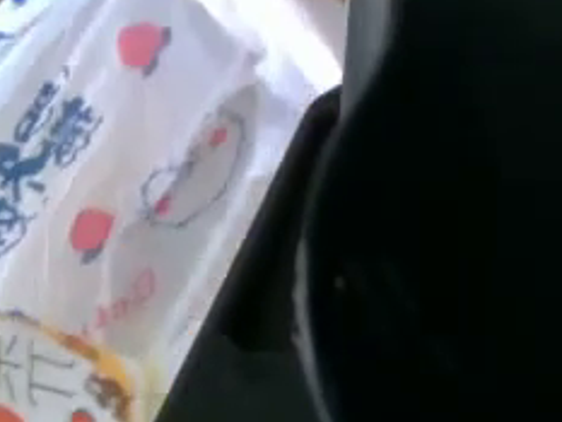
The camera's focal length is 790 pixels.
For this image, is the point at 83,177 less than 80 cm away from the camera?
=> yes
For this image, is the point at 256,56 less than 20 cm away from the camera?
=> no
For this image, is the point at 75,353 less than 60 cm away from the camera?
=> yes
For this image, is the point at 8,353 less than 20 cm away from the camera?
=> no
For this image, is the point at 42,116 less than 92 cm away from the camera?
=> yes
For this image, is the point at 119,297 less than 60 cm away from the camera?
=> yes
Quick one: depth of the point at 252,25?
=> 37.5 cm
